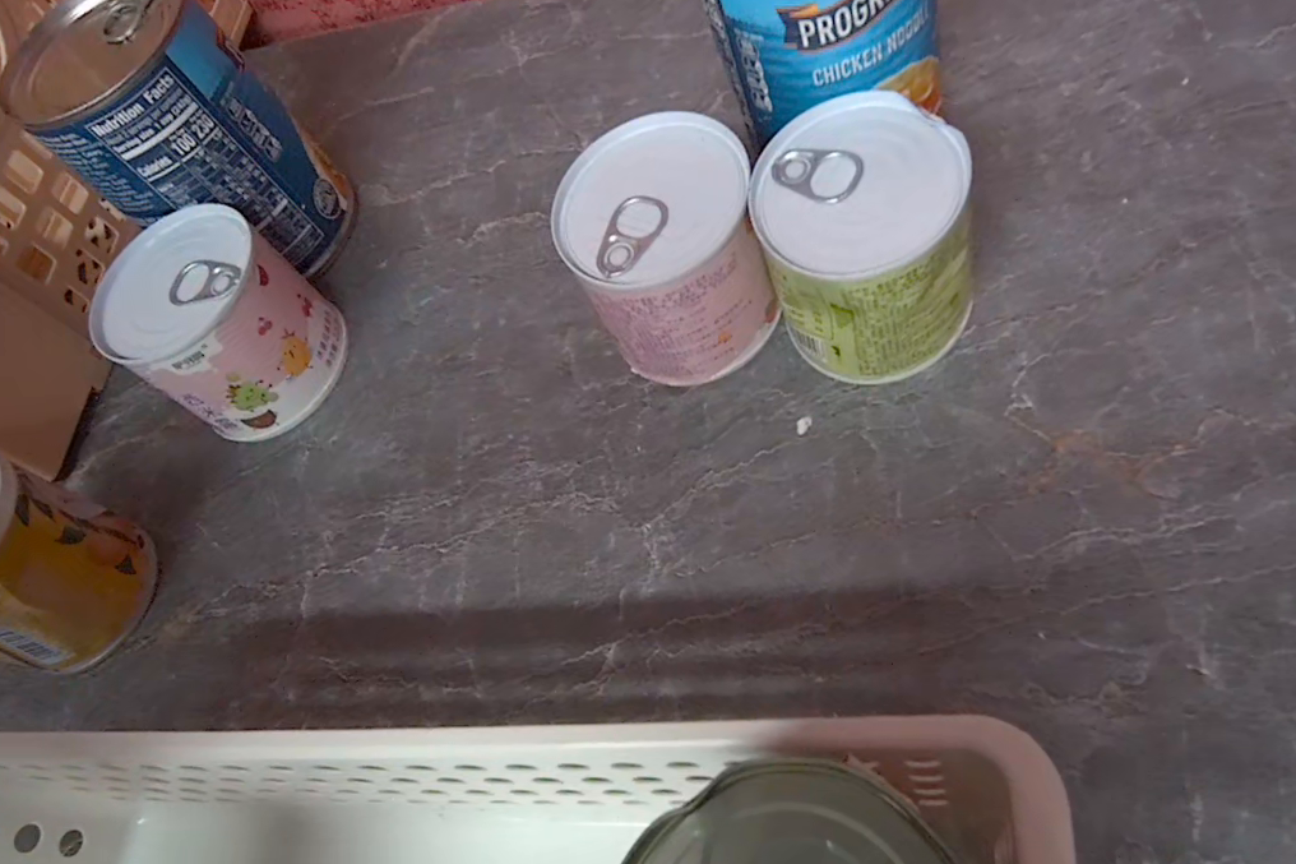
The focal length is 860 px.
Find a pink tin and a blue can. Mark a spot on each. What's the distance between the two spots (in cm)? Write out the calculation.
Pink tin: pixel (206, 314), depth: about 34.2 cm
Blue can: pixel (129, 86), depth: about 33.2 cm
Difference across the image: about 8.4 cm
Depth difference = 34.2 - 33.2 = 1.0 cm
Total distance = sqrt(difference across the image^2 + depth difference^2) = sqrt(8.4^2 + 1.0^2) = 8.5 cm
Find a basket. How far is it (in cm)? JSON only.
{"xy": [452, 841], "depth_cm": 29.0}
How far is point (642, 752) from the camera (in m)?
0.208
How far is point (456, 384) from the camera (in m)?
0.377
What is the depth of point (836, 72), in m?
0.306
